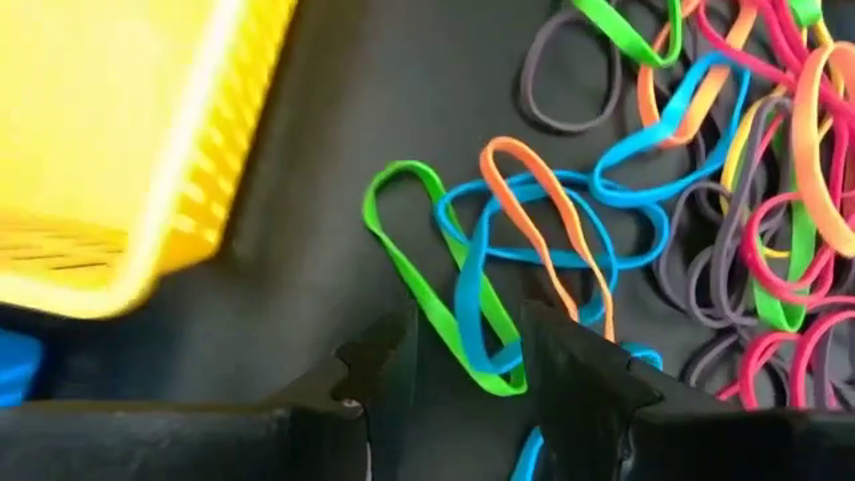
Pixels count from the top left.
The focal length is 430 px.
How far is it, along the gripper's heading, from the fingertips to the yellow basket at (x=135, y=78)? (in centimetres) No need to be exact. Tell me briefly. The gripper's remaining advance to be level with the yellow basket at (x=135, y=78) is 4 centimetres.
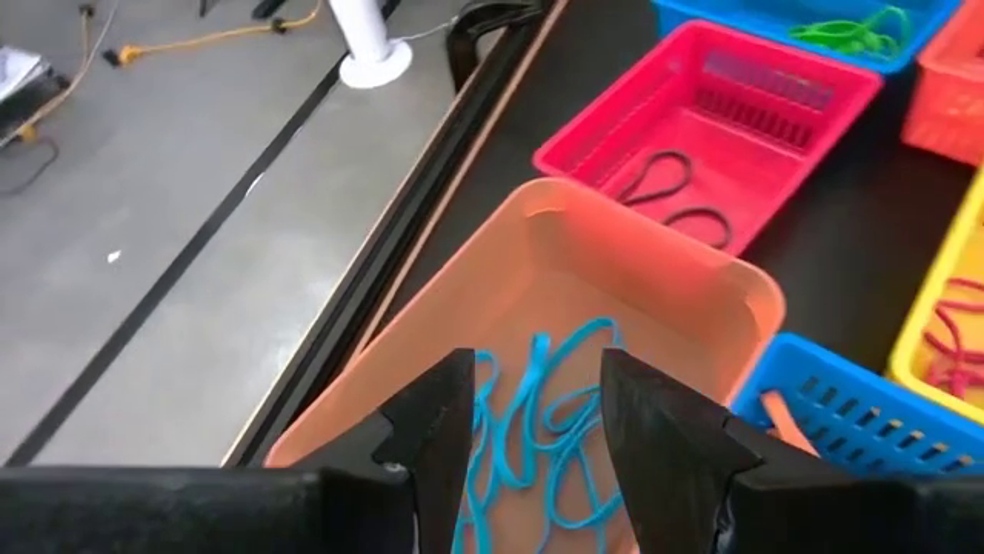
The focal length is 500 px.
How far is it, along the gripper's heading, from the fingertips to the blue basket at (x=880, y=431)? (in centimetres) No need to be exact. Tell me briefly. The gripper's remaining advance to be level with the blue basket at (x=880, y=431) is 6 centimetres.
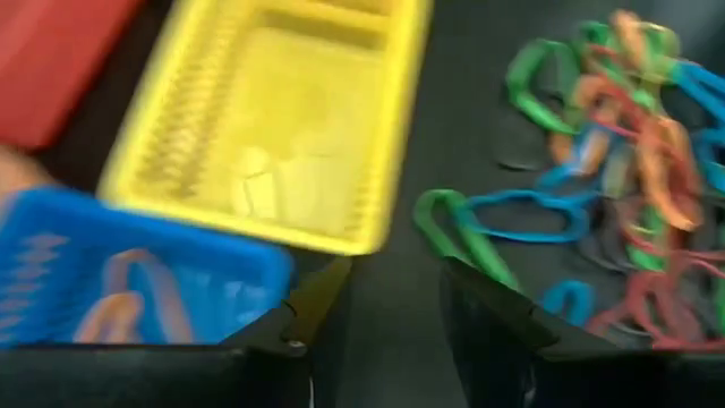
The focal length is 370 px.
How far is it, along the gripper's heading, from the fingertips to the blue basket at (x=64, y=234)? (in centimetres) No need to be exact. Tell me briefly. The gripper's remaining advance to be level with the blue basket at (x=64, y=234) is 6 centimetres.
